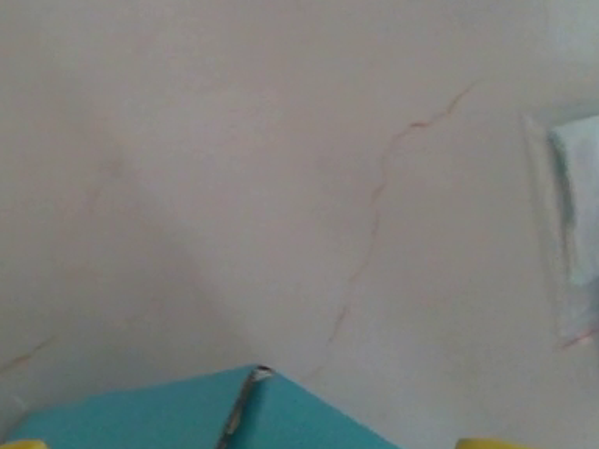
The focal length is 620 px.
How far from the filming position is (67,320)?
205 millimetres

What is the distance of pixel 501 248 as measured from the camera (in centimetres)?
32.1

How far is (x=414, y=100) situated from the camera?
0.293m

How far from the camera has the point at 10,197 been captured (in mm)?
197

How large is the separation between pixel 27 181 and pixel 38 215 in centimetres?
1.2

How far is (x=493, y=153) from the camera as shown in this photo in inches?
12.60

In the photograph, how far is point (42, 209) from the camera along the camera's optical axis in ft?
0.664

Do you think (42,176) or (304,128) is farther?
(304,128)

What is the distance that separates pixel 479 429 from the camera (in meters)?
0.310

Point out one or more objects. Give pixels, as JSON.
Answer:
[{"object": "small clear packet", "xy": [591, 205]}]

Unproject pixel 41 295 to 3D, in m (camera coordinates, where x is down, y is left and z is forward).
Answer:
(0.024, 0.088, 0.201)

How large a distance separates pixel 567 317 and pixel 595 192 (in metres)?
0.072

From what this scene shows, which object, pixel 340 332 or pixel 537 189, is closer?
pixel 340 332

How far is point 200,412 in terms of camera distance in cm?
11.5

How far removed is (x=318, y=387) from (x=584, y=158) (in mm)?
202

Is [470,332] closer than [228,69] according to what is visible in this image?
No

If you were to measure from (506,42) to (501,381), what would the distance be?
6.81 inches

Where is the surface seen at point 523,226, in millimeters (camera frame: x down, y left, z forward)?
(2, -115, 330)
